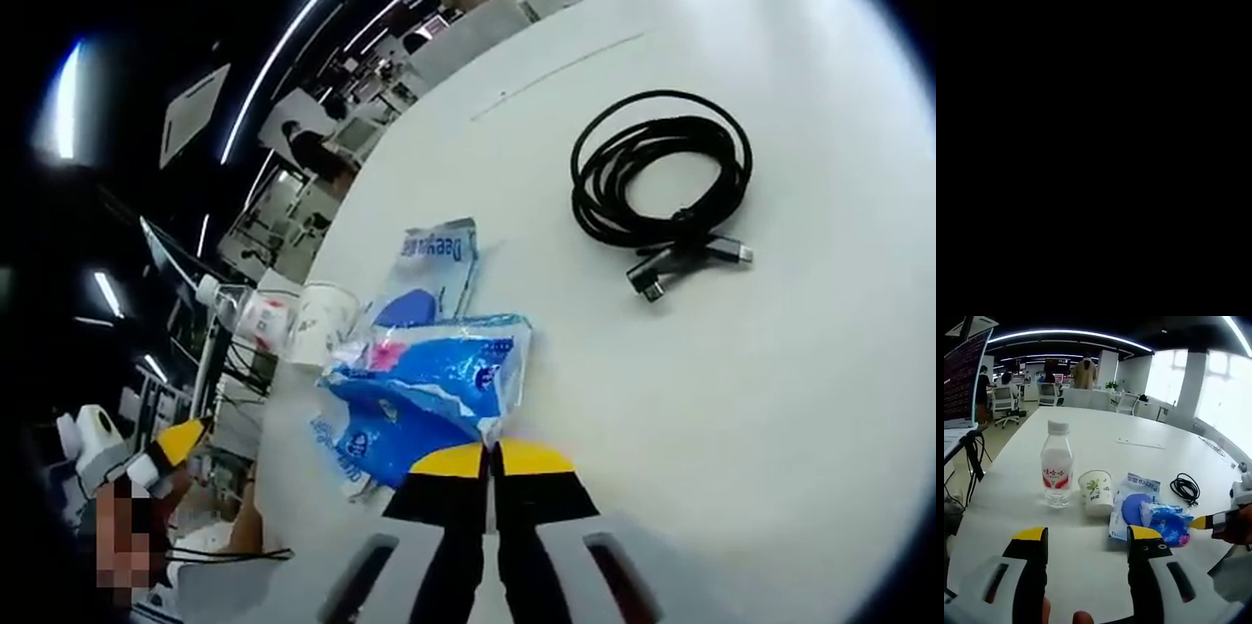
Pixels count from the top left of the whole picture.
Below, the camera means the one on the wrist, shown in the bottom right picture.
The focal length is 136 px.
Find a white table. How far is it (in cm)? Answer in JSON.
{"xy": [1091, 573], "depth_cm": 16.9}
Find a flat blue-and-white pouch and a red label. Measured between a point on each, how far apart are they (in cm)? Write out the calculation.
Flat blue-and-white pouch: at (1130, 503), depth ~ 28.5 cm
Red label: at (1058, 480), depth ~ 21.4 cm
Difference in the image plane ~ 15.3 cm
Depth difference = 28.5 - 21.4 = 7.1 cm
Distance = sqrt(difference in the image plane**2 + depth difference**2) = sqrt(15.3**2 + 7.1**2) = 16.9 cm
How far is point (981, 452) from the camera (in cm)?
161.7
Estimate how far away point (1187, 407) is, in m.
2.239
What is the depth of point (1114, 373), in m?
4.765
